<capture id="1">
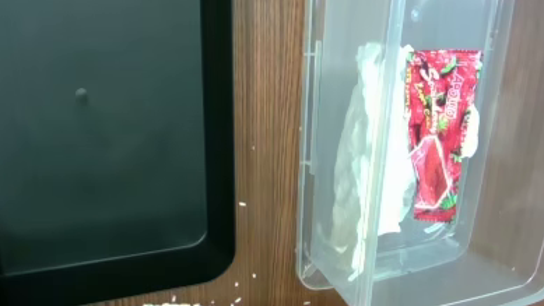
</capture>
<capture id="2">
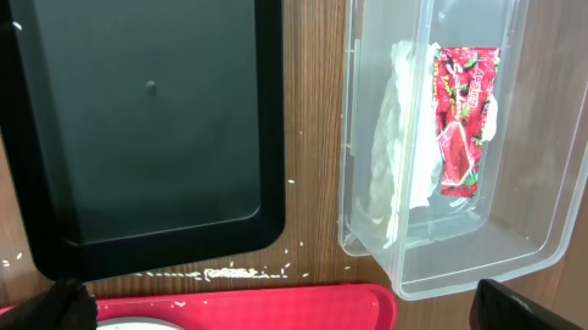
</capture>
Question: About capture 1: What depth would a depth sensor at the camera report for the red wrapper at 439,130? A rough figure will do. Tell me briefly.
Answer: Depth: 36 cm.

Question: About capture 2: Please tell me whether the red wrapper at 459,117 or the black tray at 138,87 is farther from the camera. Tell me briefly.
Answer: Looks like the red wrapper.

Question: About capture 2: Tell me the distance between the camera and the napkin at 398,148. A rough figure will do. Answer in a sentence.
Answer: The camera is 30 cm from the napkin at 398,148.

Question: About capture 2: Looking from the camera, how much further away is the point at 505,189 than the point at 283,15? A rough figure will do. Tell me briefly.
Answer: 12 cm, approximately.

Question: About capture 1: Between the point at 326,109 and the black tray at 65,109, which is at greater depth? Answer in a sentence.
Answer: The point at 326,109 is deeper.

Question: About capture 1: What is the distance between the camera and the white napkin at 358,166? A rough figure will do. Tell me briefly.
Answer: Roughly 31 cm.

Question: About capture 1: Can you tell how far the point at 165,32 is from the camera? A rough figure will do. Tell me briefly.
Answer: Around 30 cm.

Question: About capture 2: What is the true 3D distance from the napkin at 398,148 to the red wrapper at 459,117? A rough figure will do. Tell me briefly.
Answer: About 9 cm apart.

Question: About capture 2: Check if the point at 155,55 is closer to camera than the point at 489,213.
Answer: Yes

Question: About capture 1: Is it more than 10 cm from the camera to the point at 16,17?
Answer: Yes

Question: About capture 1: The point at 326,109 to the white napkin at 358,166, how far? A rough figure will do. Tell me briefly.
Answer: 6 cm or so.

